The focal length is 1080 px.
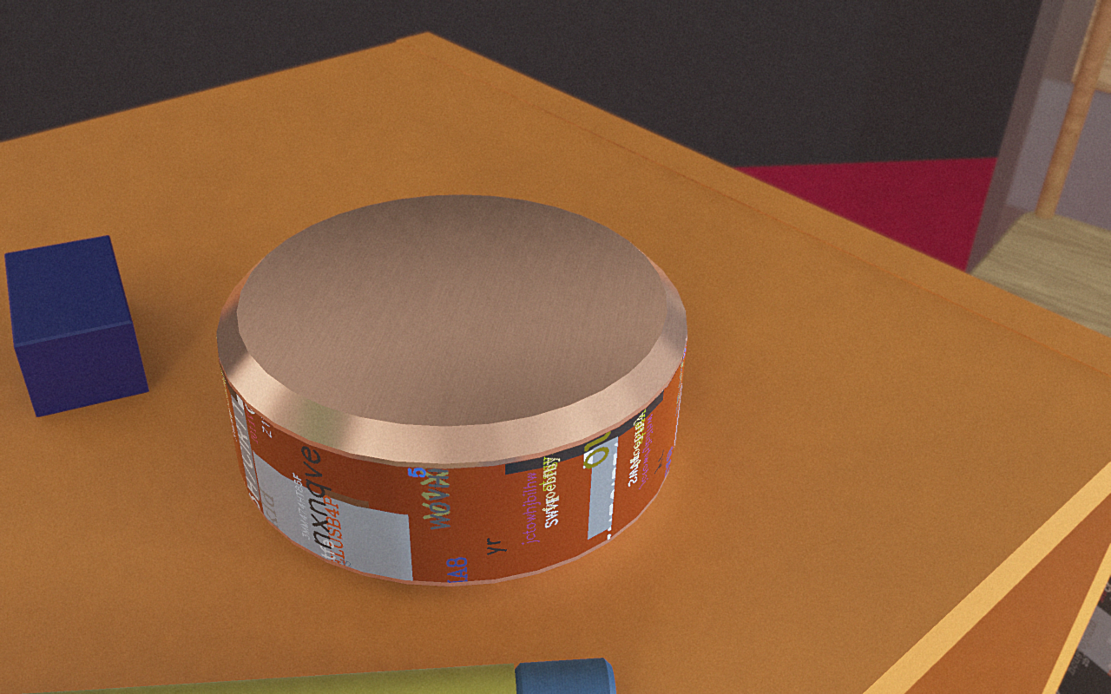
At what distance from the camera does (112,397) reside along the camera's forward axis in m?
0.222

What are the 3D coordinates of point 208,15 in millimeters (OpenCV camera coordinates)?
(-776, -743, 2410)

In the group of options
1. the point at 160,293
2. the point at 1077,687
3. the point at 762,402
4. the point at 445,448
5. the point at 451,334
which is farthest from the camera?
the point at 1077,687

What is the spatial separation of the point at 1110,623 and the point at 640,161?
0.222 m

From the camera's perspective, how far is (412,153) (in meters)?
0.324

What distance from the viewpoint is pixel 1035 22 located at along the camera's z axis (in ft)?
8.842

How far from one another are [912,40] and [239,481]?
2.763 m

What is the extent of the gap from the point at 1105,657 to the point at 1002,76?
8.884ft

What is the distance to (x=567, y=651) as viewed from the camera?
173mm

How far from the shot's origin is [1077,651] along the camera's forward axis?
14.84 inches

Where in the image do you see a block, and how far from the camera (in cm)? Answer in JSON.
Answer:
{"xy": [72, 325], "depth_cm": 21.3}

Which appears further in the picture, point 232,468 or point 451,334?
point 232,468

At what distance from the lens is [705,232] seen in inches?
11.37

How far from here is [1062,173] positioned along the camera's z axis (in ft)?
5.229

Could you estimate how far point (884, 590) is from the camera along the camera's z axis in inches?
7.32

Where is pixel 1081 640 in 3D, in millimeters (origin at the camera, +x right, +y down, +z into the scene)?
(183, 102, 374)

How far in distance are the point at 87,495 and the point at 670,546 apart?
10.8 cm

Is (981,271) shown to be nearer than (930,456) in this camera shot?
No
